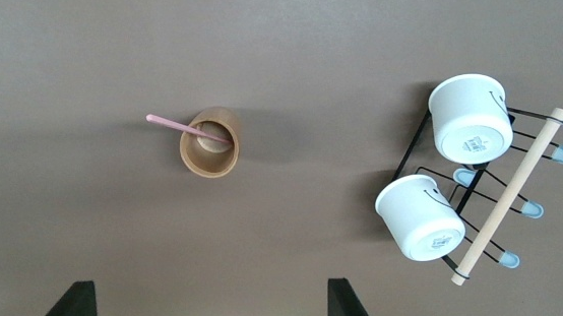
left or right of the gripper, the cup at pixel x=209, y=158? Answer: Left
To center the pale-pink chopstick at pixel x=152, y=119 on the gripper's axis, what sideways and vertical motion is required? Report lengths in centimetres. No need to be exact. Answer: Left 9cm and up 5cm
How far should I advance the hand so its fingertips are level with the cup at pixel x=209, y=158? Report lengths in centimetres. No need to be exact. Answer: Roughly 43cm
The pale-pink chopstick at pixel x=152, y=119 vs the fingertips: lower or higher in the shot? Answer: Higher
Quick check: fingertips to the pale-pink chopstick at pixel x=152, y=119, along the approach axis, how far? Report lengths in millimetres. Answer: Roughly 307mm
